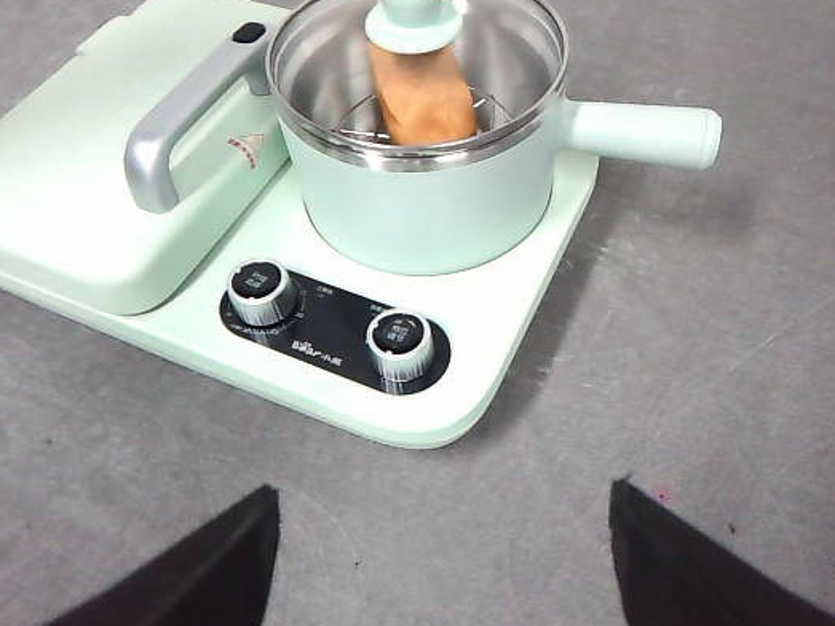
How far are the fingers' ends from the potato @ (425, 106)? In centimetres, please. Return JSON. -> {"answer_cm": 29.7}
